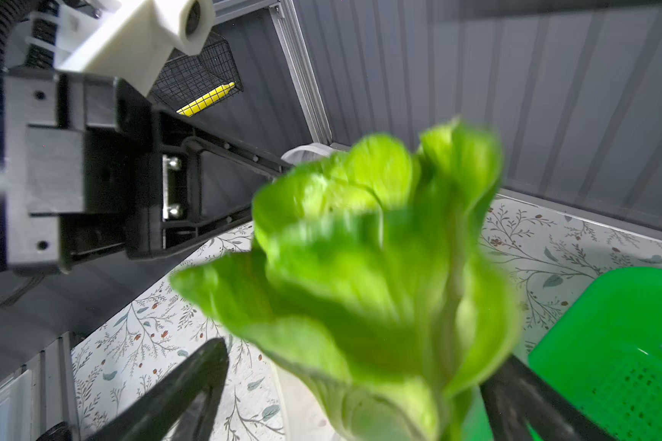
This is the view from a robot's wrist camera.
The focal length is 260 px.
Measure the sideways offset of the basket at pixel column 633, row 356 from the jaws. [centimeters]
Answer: right by 32.3
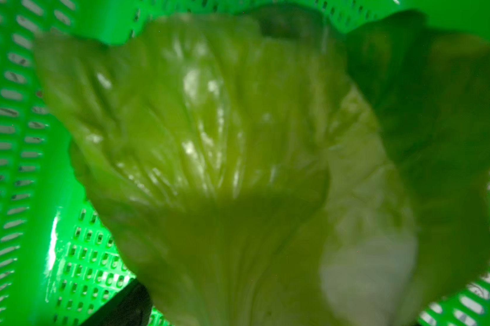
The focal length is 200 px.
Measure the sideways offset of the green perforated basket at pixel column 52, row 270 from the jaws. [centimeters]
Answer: left by 12.5
